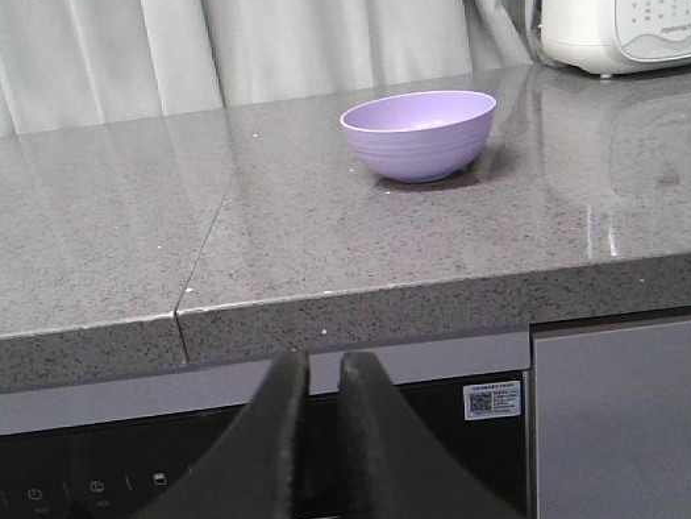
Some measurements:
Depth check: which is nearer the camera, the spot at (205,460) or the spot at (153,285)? spot at (205,460)
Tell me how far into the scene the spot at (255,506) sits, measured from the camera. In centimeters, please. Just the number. 7.9
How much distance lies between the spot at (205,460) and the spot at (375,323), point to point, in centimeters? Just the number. 33.8
